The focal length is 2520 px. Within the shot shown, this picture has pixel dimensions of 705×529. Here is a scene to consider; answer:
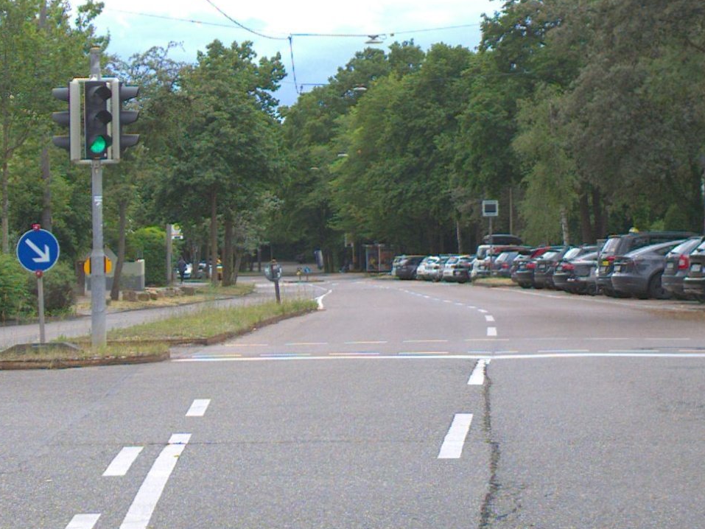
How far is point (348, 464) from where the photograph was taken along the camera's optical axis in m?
13.2

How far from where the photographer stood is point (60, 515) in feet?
37.1

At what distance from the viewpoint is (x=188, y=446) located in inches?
565

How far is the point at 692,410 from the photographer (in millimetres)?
16472

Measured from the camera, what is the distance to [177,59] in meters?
65.9

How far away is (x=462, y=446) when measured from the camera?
14.1 meters

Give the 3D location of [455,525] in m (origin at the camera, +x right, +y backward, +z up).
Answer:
(0.44, -10.85, -1.11)

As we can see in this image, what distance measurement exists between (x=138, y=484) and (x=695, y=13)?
25.3 metres

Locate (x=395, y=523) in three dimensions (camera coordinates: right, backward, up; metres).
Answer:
(0.18, -10.87, -1.10)

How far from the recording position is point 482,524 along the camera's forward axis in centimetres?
1092

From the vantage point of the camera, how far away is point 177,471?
12.9m

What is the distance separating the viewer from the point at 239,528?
423 inches

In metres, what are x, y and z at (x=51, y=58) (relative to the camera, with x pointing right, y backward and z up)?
(-5.72, -47.64, 3.88)
